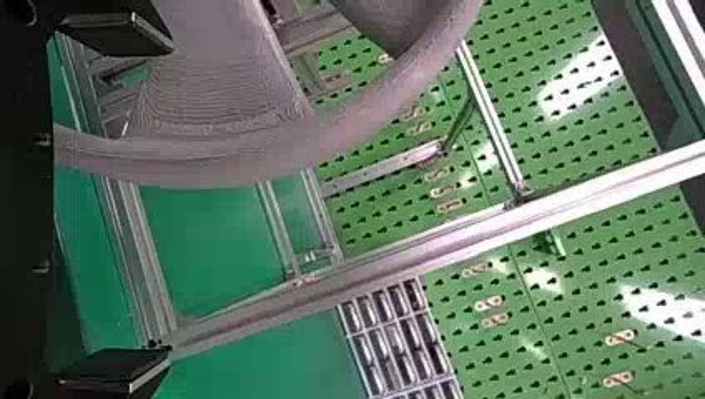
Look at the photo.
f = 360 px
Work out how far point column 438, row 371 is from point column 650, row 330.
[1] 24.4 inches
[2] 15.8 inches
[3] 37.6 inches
1

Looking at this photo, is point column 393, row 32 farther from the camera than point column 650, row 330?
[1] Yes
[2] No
2

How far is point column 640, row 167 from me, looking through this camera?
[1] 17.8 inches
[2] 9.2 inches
2

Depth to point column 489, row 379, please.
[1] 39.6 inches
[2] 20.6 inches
1

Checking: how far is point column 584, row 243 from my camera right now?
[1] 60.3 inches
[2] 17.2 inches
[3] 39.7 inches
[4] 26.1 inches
3

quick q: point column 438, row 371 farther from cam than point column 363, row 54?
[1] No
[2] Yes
1

